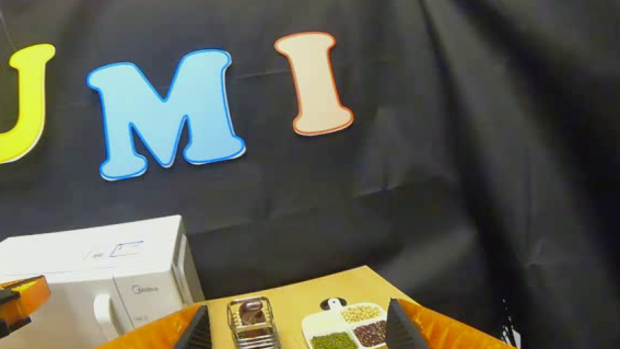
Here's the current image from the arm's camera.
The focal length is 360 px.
estimated depth of point (528, 243) (inches) = 26.1
direct distance point (128, 212)–point (436, 200) (inches) = 30.6
sensor-to-point (488, 192) distance (inches) = 30.1
